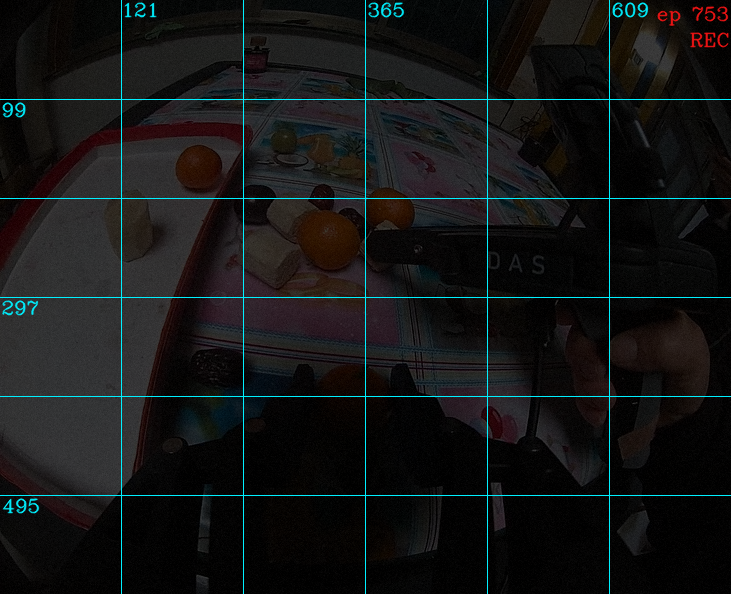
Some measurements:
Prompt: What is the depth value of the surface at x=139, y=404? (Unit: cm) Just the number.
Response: 9.8

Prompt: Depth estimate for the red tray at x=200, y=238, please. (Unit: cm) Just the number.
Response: 12.7

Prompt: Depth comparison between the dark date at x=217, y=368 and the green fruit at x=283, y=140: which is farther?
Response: green fruit

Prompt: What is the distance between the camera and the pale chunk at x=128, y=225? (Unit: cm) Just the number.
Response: 11.3

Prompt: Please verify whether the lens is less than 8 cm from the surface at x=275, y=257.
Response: no

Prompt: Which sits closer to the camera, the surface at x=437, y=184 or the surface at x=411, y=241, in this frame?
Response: surface at x=411, y=241

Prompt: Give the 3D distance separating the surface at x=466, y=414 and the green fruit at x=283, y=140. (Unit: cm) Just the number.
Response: 27.0

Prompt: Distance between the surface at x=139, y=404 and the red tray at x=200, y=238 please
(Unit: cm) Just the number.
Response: 8.9

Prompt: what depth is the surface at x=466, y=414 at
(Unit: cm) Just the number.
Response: 14.0

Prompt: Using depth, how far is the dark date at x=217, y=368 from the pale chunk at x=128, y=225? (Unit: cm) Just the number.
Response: 9.3

